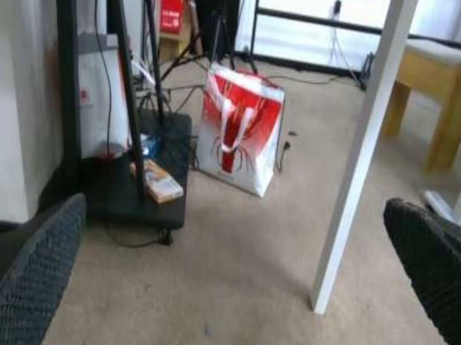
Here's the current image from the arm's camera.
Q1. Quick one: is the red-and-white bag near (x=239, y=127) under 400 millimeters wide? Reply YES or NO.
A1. YES.

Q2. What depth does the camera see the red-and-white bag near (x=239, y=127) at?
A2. 1287 millimeters.

